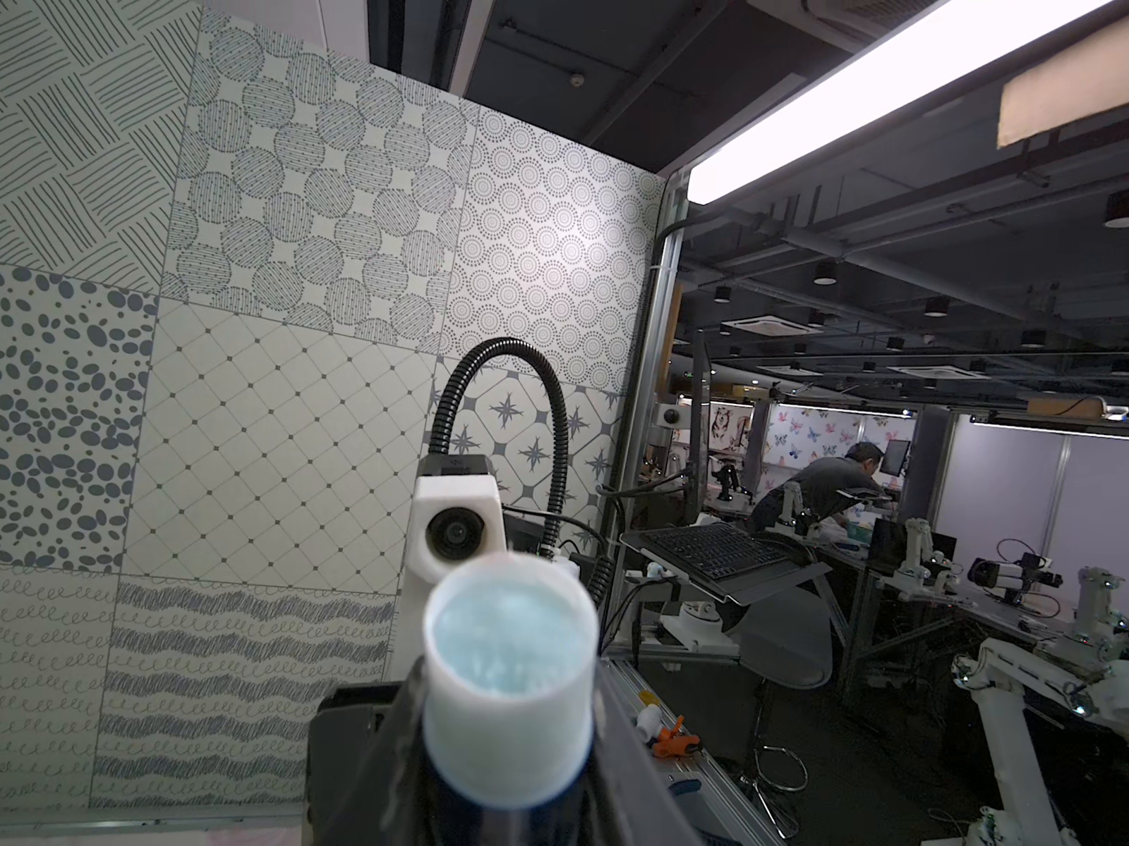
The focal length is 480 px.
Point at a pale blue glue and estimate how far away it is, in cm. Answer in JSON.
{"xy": [511, 641], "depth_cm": 6.3}
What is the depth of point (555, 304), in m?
0.752
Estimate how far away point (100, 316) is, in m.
0.597
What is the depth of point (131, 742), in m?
0.637
